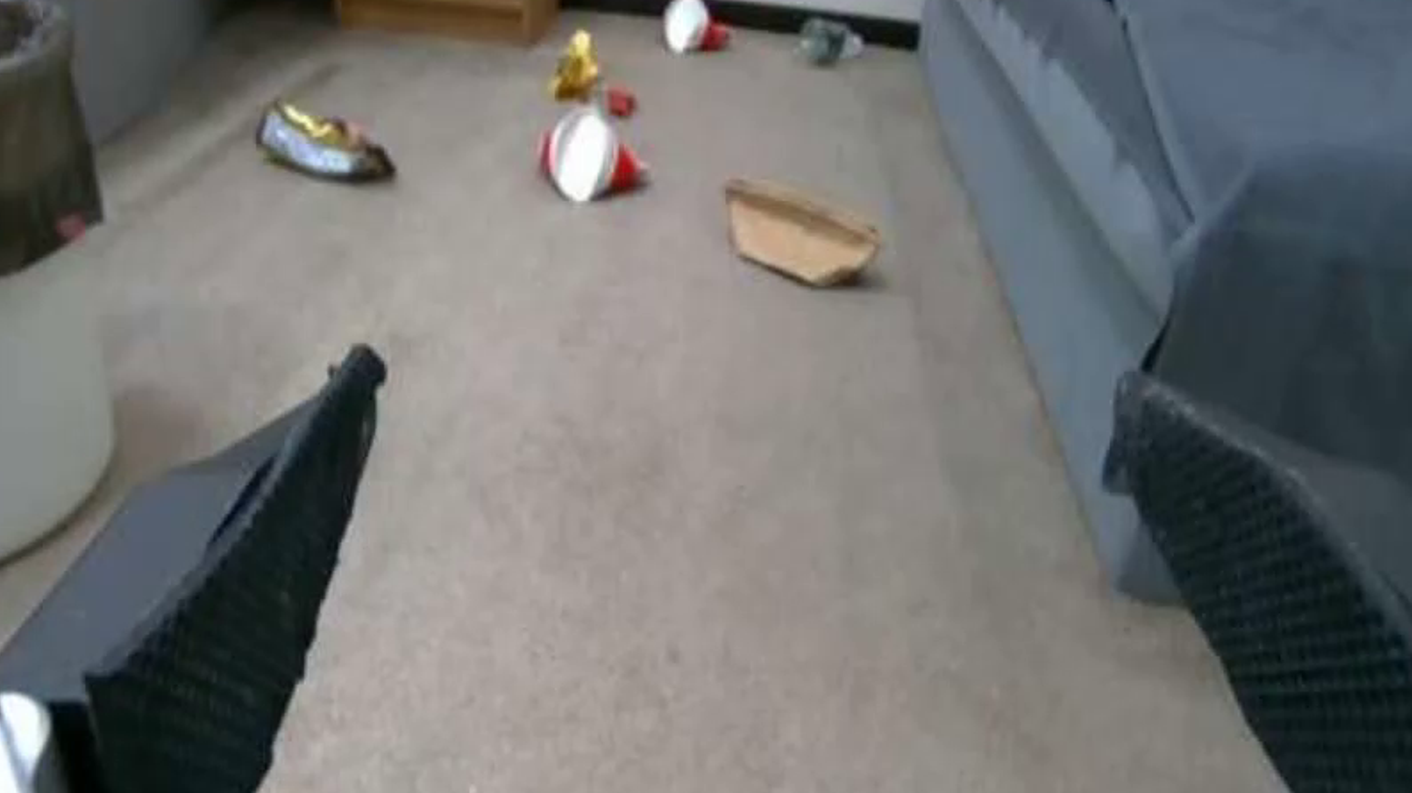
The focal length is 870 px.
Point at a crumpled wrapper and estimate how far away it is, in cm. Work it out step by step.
Pixel: (322, 141)
Edges: (256, 125), (393, 171)
Apparent size = sqrt((393 - 256)^2 + (171 - 125)^2) = 145 px
Real size ≈ 19.5 cm
Depth = focal length * real size / apparent size = 870 * 19.5 / 145 = 117.0 cm
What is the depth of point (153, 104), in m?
1.302
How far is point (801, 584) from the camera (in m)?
0.645
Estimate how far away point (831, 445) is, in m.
0.780
